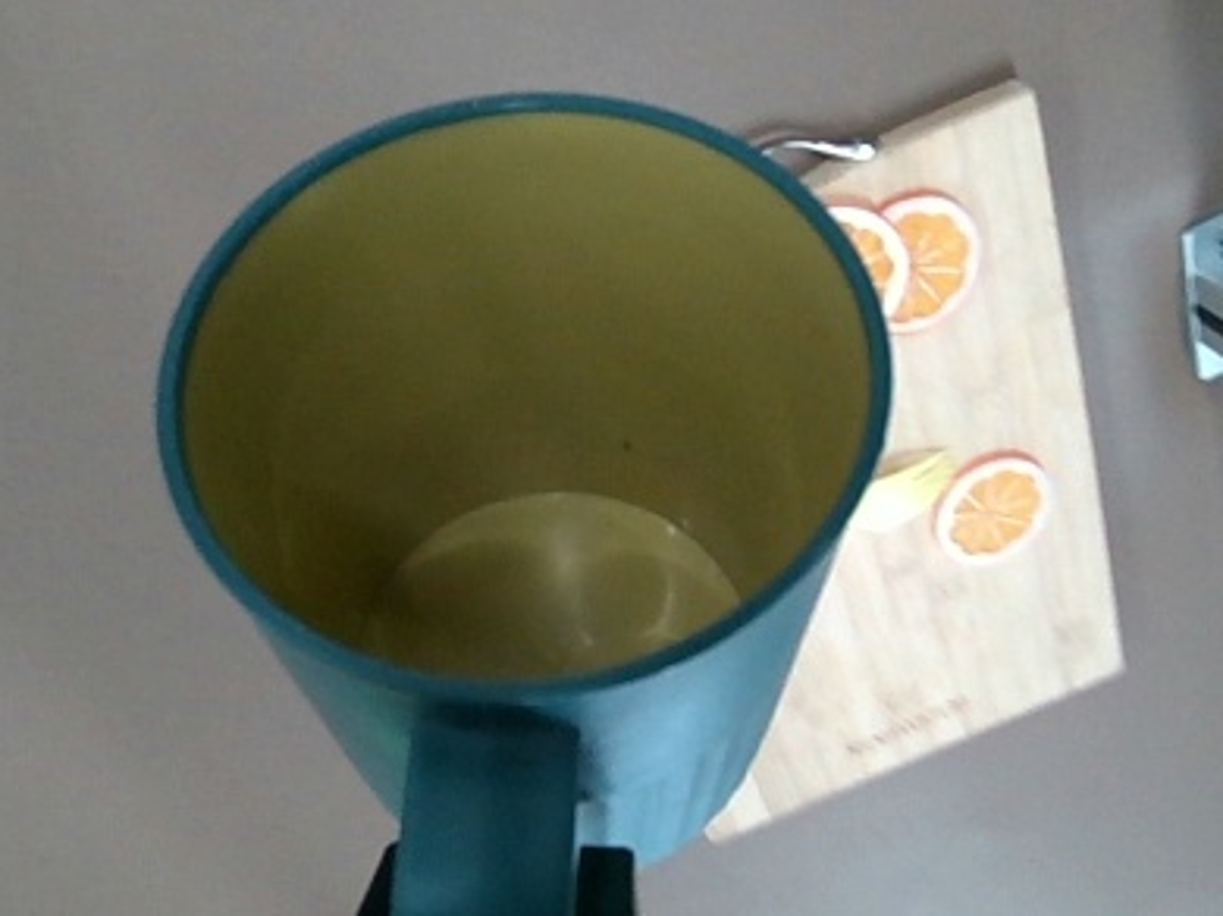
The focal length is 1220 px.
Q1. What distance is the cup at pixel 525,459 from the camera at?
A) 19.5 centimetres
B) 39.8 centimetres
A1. A

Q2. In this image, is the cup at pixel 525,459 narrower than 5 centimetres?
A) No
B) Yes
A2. A

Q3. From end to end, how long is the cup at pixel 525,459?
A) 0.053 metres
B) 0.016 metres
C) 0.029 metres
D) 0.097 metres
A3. D

